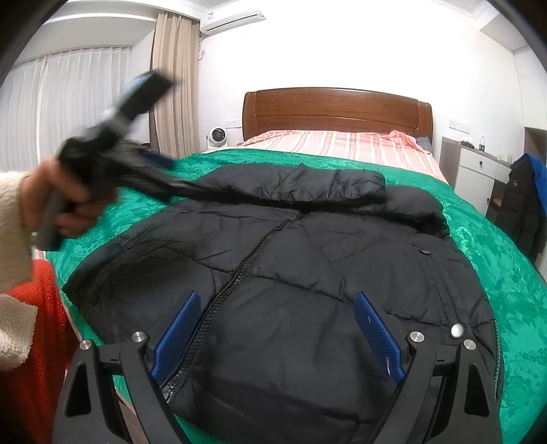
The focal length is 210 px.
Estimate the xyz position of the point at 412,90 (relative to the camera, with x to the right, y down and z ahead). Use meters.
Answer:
(1.205, -1.262, 1.237)

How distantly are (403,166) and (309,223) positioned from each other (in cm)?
122.2

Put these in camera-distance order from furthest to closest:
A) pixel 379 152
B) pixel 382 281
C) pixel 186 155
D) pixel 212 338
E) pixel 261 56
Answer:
1. pixel 186 155
2. pixel 261 56
3. pixel 379 152
4. pixel 382 281
5. pixel 212 338

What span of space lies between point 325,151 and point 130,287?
55.20 inches

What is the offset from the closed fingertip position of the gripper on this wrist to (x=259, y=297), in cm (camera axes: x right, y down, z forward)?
(-1.4, 1.5, 3.5)

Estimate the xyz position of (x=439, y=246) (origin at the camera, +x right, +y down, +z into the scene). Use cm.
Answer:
(22.1, 1.8, 22.0)

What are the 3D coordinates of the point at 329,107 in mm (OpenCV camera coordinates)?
(475, -1115, 1574)

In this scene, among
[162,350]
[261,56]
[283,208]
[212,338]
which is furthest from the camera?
[261,56]

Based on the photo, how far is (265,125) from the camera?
1.866 metres

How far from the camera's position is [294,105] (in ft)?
5.539

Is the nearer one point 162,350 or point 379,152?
point 162,350

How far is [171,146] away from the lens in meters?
1.954

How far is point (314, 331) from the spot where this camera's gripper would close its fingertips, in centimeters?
4.1

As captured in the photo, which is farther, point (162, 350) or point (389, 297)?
point (389, 297)

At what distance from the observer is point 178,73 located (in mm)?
1639

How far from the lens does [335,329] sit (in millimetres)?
133

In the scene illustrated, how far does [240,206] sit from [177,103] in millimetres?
2271

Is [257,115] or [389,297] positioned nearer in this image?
[389,297]

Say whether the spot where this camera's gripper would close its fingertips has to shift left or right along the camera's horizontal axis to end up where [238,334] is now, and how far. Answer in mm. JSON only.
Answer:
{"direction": "left", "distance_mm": 28}

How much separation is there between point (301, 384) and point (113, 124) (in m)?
0.228

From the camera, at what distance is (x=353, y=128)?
1.559 metres

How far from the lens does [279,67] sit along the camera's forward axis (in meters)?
1.602

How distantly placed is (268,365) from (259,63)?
7.864 ft

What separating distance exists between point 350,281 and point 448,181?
5.914 ft

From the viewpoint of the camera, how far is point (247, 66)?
5.561 feet

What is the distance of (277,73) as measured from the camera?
163.5 cm

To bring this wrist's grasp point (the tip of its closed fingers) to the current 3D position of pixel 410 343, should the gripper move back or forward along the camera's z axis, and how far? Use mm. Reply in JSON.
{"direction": "back", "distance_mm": 66}
